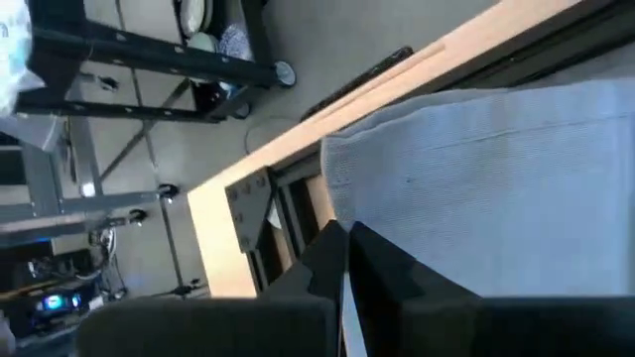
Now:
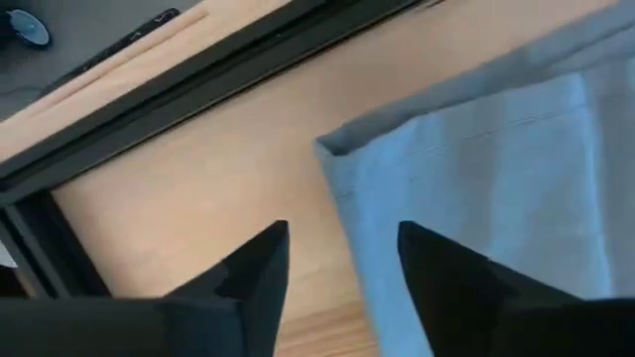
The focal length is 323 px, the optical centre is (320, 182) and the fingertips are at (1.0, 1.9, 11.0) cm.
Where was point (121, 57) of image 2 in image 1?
[370, 85]
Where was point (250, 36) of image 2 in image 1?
[482, 62]
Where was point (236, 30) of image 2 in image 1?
[471, 58]
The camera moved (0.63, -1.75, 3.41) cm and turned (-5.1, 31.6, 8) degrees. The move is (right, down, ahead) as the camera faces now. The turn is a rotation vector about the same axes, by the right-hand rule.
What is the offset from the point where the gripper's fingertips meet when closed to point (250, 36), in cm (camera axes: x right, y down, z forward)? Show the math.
In image 1: (482, 62)
Lens distortion: small, but the point shifts too little to triangulate reliably
Estimated depth ≈ 13.3 cm
Right of the camera = (x - centre x) * depth / focal length = (250 - 320) * 13.3 / 323 = -2.9 cm
Down from the camera = (y - centre y) * depth / focal length = (36 - 182) * 13.3 / 323 = -6.0 cm
From the fingertips = (right, down, depth) - fingertips = (-2.9, -6.0, 13.3) - (1.0, 1.9, 11.0) = (-3.9, -7.9, 2.3) cm
Between the fingers? no
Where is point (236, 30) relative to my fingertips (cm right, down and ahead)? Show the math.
In image 1: (471, 58)
Lens distortion: small, but the point shifts too little to triangulate reliably
Estimated depth ≈ 13.4 cm
Right of the camera = (x - centre x) * depth / focal length = (236 - 320) * 13.4 / 323 = -3.5 cm
Down from the camera = (y - centre y) * depth / focal length = (30 - 182) * 13.4 / 323 = -6.3 cm
From the fingertips = (right, down, depth) - fingertips = (-3.5, -6.3, 13.4) - (1.0, 1.9, 11.0) = (-4.5, -8.2, 2.4) cm
Between the fingers? no
